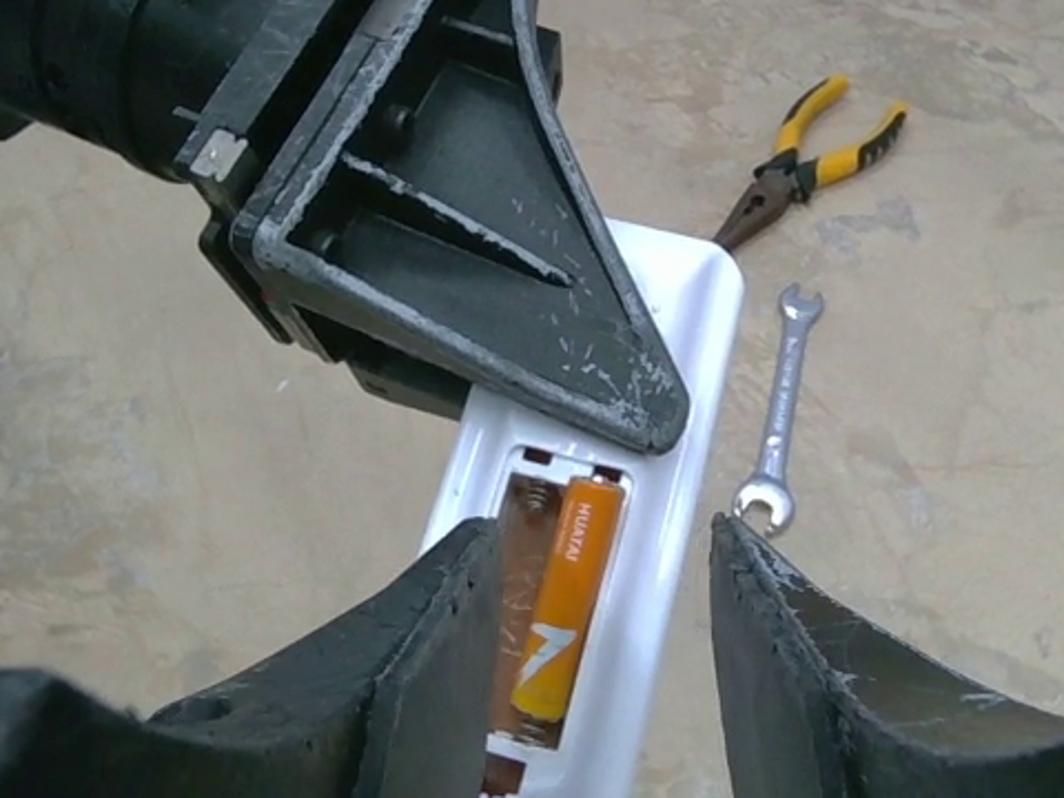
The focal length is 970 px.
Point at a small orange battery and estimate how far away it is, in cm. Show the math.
Location: (595, 499)
Edge pixels: (535, 720), (599, 480)
Size in pixels = sqrt((599 - 535)^2 + (720 - 480)^2) = 248 px
Real size ≈ 4.3 cm
Distance = focal length * real size / size in pixels = 970 * 4.3 / 248 = 16.8 cm
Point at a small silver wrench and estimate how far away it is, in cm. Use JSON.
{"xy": [765, 490], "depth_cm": 39.8}
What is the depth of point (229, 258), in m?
0.183
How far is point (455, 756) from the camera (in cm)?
10.1
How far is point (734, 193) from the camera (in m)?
0.515
